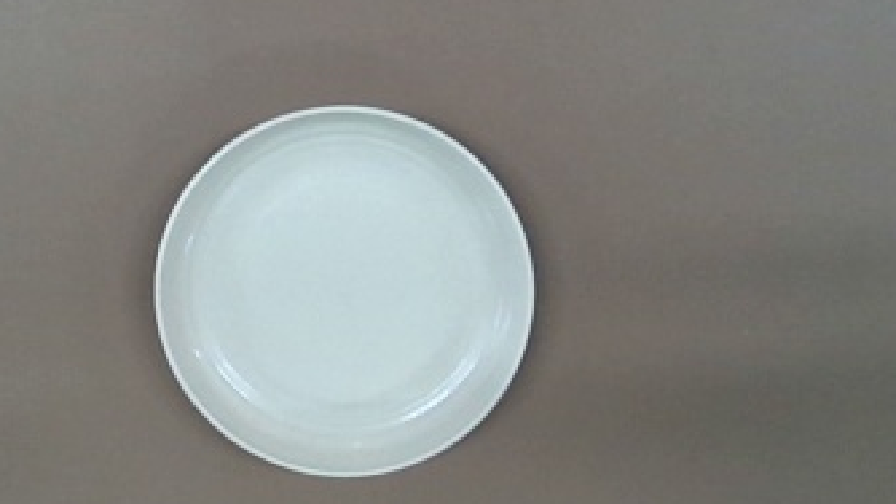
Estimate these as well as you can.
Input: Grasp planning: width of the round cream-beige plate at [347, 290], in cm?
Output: about 19.9 centimeters
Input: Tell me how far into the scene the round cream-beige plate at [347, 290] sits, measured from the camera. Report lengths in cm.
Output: about 56.1 centimeters
